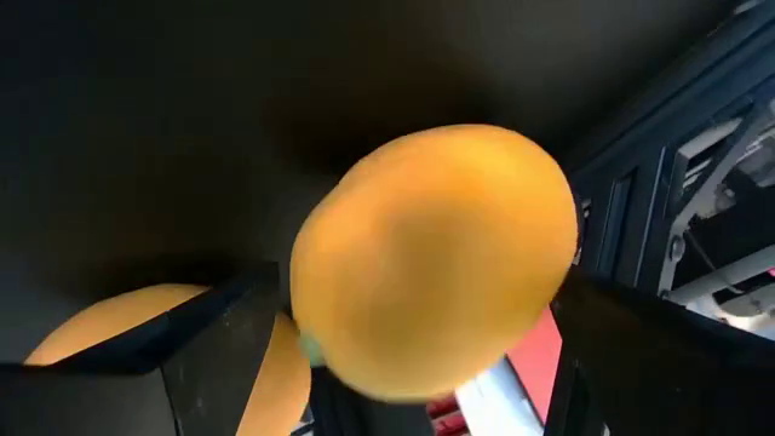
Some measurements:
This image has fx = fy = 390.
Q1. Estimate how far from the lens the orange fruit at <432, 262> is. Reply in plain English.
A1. Seen from the camera, the orange fruit at <432, 262> lies at a depth of 8.2 centimetres.

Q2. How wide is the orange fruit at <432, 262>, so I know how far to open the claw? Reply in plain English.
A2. To grasp the orange fruit at <432, 262>, the gripper must open about 7.3 centimetres.

